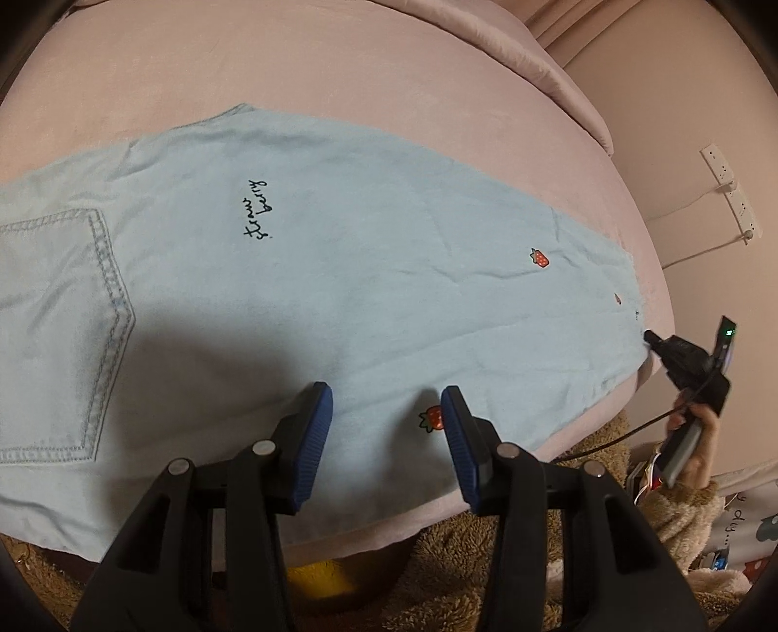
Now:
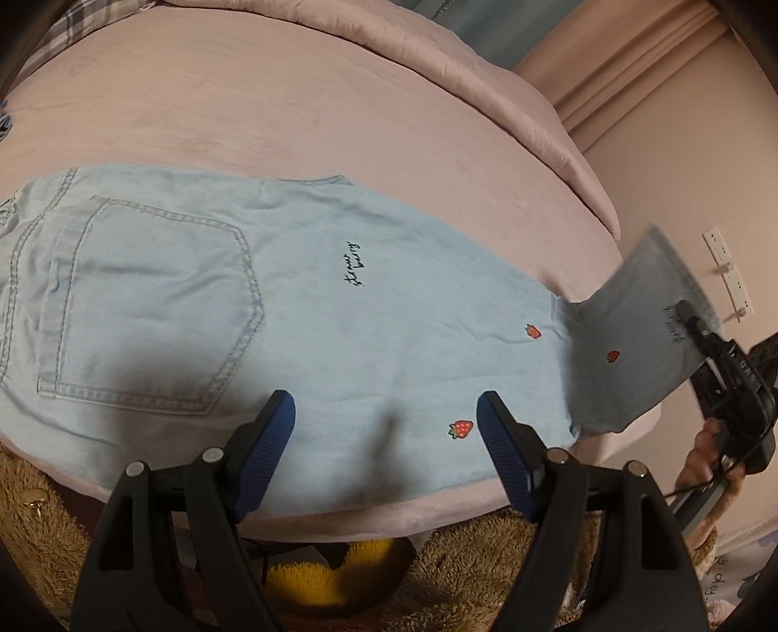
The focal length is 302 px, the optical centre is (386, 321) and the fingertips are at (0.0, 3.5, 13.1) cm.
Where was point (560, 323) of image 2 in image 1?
[569, 244]
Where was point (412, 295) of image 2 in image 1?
[345, 238]
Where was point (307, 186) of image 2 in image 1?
[195, 127]
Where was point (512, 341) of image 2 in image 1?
[509, 275]
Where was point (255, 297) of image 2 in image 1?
[113, 296]
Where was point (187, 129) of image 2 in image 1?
[83, 115]
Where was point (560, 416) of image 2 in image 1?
[583, 367]
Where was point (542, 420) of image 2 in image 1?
[556, 378]
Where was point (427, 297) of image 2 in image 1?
[370, 237]
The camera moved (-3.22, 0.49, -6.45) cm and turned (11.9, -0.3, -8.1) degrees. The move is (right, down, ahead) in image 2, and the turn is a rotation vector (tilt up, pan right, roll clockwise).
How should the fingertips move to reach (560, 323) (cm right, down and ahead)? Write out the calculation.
In image 1: (569, 244)
Lens distortion: too large to triangulate
Depth by eye ≈ 28.3 cm
Right of the camera ≈ 18.6 cm
Down from the camera ≈ 0.2 cm
From the fingertips = (right, down, depth) − fingertips = (18.6, 0.2, 28.3) − (0.0, 3.5, 13.1) = (18.6, -3.3, 15.2) cm
Would the fingertips close on that exact spot? no
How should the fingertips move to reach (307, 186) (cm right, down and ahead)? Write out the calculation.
In image 1: (195, 127)
Lens distortion: too large to triangulate
Depth by eye ≈ 19.0 cm
Right of the camera ≈ -5.6 cm
Down from the camera ≈ -9.4 cm
From the fingertips = (right, down, depth) − fingertips = (-5.6, -9.4, 19.0) − (0.0, 3.5, 13.1) = (-5.6, -12.9, 5.9) cm
Would the fingertips close on that exact spot? no
